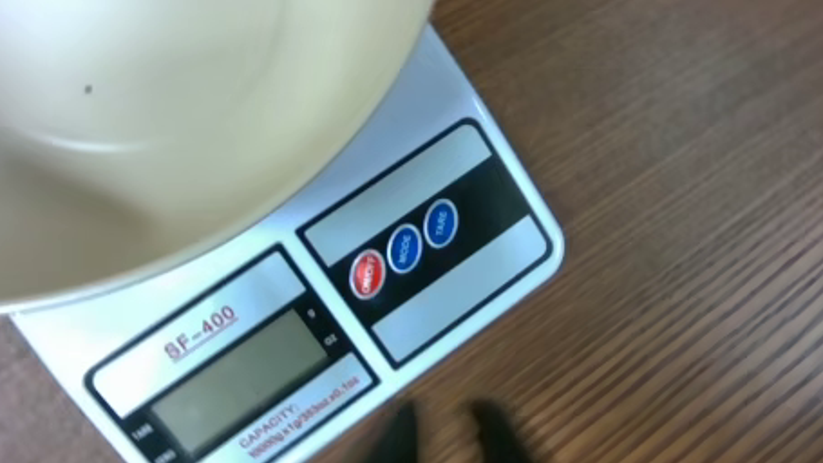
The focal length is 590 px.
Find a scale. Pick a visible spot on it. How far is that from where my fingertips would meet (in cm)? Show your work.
Where the fingertips would meet: at (454, 430), depth ≈ 9.5 cm
Scale: at (223, 364), depth ≈ 17.7 cm
Forward = object depth - fingertip depth = 17.7 - 9.5 = 8.2 cm
Right of the fingertips ≈ -7.1 cm
Down from the fingertips ≈ 0.9 cm
Distance = sqrt(forward^2 + right^2 + down^2) = sqrt(8.2^2 + (-7.1)^2 + 0.9^2) = 10.9 cm
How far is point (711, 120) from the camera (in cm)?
23.5
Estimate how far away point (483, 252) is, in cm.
19.6
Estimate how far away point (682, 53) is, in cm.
23.3
